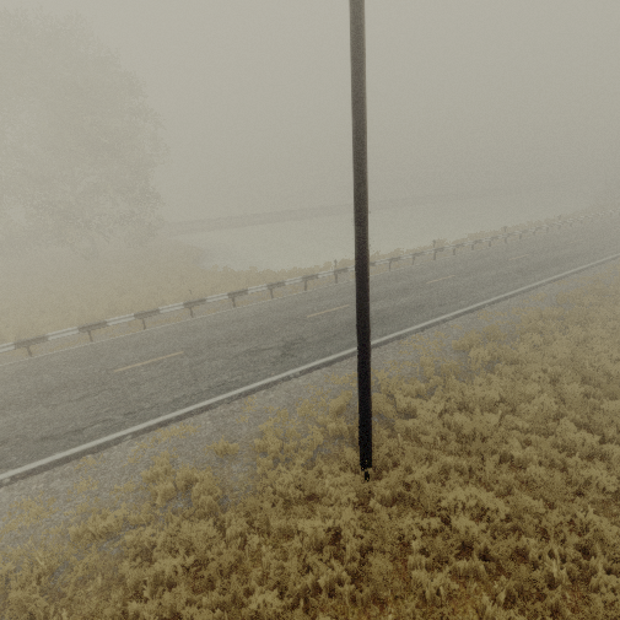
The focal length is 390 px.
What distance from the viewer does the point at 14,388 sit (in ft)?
43.3

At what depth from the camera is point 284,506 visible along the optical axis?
8.30 metres

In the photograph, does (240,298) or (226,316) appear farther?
(240,298)

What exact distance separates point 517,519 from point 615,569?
1.52m

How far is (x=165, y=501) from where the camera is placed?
8476mm

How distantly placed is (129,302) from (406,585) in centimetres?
1767

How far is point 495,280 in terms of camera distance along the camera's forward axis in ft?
66.2

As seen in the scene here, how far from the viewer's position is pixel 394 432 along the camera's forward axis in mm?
10044

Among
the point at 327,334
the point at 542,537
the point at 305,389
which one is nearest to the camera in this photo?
the point at 542,537

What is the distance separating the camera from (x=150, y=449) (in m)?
10.1

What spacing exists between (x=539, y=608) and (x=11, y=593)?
788 cm

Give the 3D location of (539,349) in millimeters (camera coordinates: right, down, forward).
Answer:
(8180, 1390, 13318)

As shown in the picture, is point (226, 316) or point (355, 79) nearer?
point (355, 79)

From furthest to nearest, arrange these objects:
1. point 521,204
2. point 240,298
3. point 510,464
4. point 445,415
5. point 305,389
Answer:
point 521,204, point 240,298, point 305,389, point 445,415, point 510,464

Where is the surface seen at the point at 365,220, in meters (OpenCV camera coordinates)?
(0.98, -1.55, 6.65)

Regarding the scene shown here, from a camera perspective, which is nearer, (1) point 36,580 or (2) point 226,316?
(1) point 36,580

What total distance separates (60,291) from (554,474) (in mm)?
25167

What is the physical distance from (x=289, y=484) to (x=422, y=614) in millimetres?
3442

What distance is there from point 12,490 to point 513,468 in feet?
36.3

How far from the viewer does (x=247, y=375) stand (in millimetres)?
12865

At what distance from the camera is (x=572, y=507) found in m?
7.06
